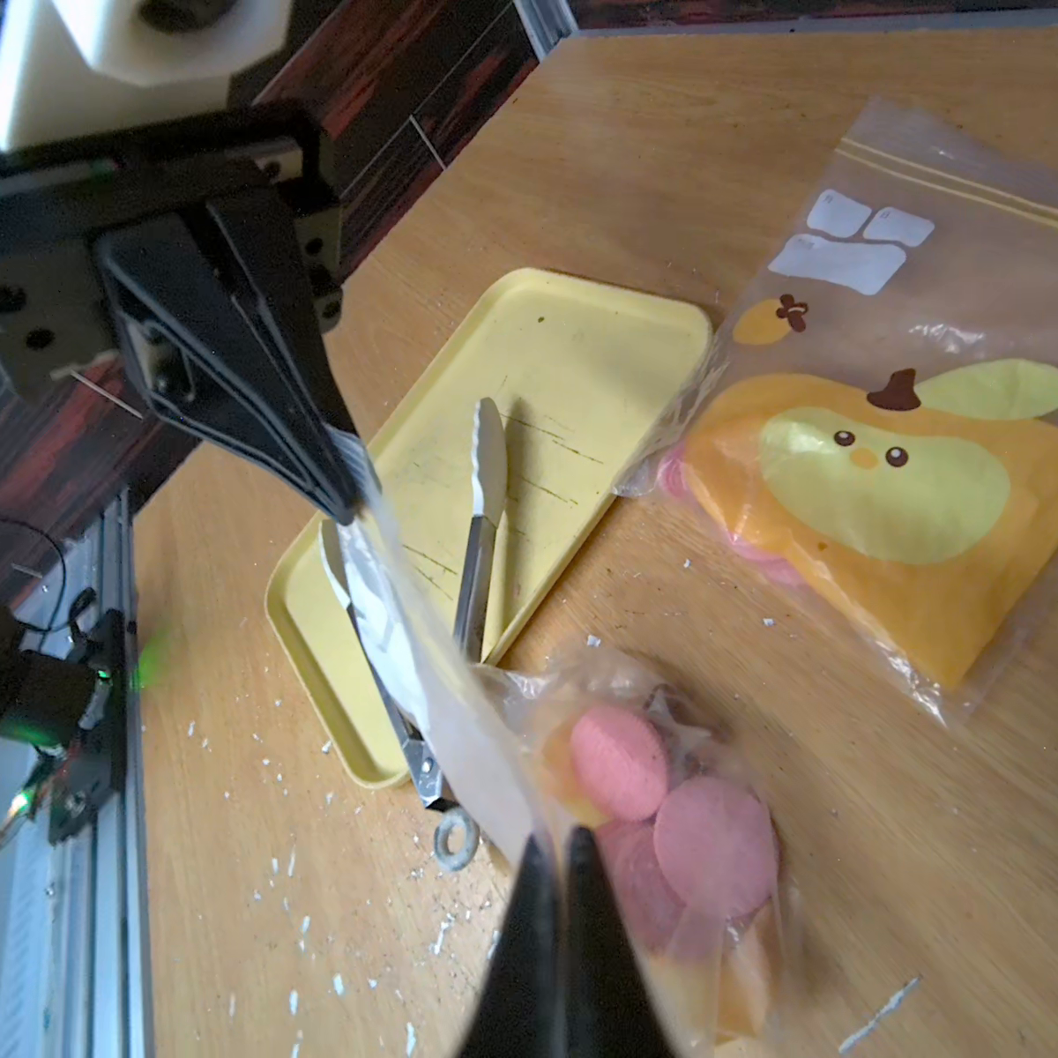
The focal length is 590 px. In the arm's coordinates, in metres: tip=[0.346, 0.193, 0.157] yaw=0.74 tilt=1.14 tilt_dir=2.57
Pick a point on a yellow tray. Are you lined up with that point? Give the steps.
Yellow tray: at (579, 354)
Where the gripper would land if lowered straight down: (746, 914)
Offset right in the image: about -0.059 m
Offset up in the image: about 0.292 m
Image right, in the arm's axes = (cos(yaw), sin(yaw)) = (cos(0.74), sin(0.74)) = (0.738, 0.674)
Image up, in the arm's axes = (-sin(yaw), cos(yaw)) = (-0.674, 0.738)
Move = offset right * image right + offset up * image up = -0.059 * (0.738, 0.674) + 0.292 * (-0.674, 0.738) = (-0.240, 0.176) m
New position = tip + move = (0.346, 0.193) + (-0.240, 0.176) = (0.106, 0.369) m
Length of the move = sqrt((-0.240)^2 + 0.176^2) = 0.298 m
Lined up (within 0.02 m)? 0.298 >= 0.02, so no
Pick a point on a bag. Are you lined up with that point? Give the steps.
Bag: at (991, 328)
Where the gripper would land if lowered straight down: (746, 914)
Offset right in the image: about 0.134 m
Offset up in the image: about 0.192 m
Image right, in the arm's axes = (cos(yaw), sin(yaw)) = (cos(0.74), sin(0.74)) = (0.738, 0.674)
Image up, in the arm's axes = (-sin(yaw), cos(yaw)) = (-0.674, 0.738)
Move = offset right * image right + offset up * image up = 0.134 * (0.738, 0.674) + 0.192 * (-0.674, 0.738) = (-0.031, 0.232) m
New position = tip + move = (0.346, 0.193) + (-0.031, 0.232) = (0.315, 0.425) m
Length of the move = sqrt((-0.031)^2 + 0.232^2) = 0.234 m
Lined up (within 0.02 m)? 0.234 >= 0.02, so no
